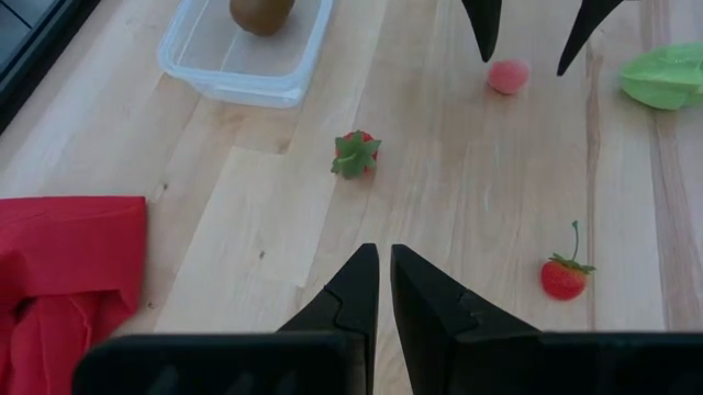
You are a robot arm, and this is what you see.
Question: Please find the distance between the small red strawberry near (565, 274) and the gripper's fingertips.
[A] 8.0 centimeters [B] 37.1 centimeters [C] 17.2 centimeters [D] 80.1 centimeters
Answer: [C]

Question: Along the tool's pointing axis, how far past the tip is the kiwi?
[A] 25.2 centimeters [B] 13.2 centimeters
Answer: [A]

Question: How far forward along the gripper's pointing direction does the green stem near (575, 224) sit relative to the gripper's fingertips?
[A] 7.3 centimeters [B] 13.8 centimeters
Answer: [B]

Question: For alignment with the kiwi, how should the TCP move across and up or down in its own frame?
[A] left by 9.4 centimeters; down by 10.3 centimeters [B] right by 9.4 centimeters; down by 10.3 centimeters [C] left by 9.4 centimeters; up by 10.3 centimeters [D] right by 9.4 centimeters; up by 10.3 centimeters
Answer: [C]

Question: Do you need to move left to be aligned with the green stem near (575, 224)?
[A] Yes [B] No
Answer: [B]

